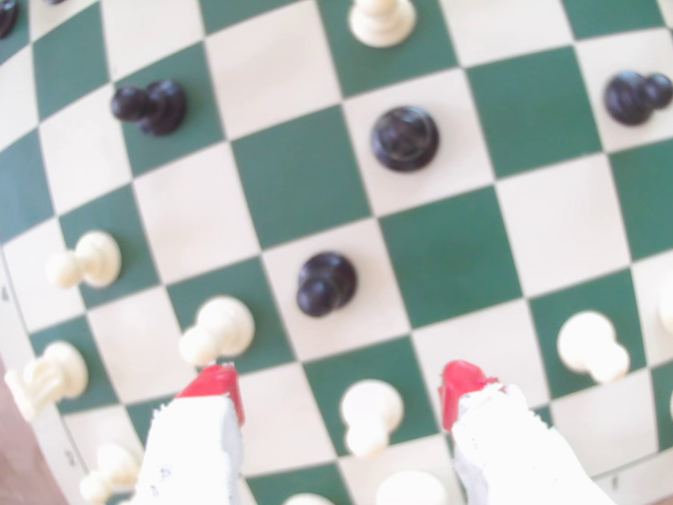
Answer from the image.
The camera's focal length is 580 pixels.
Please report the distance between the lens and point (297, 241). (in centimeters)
Depth: 17.6 centimeters.

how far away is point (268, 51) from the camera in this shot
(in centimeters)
16.9 centimeters from the camera.

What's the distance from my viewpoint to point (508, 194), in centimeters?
16.5 centimeters, roughly.

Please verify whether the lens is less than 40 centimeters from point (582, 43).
Yes

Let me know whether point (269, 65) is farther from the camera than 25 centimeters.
No

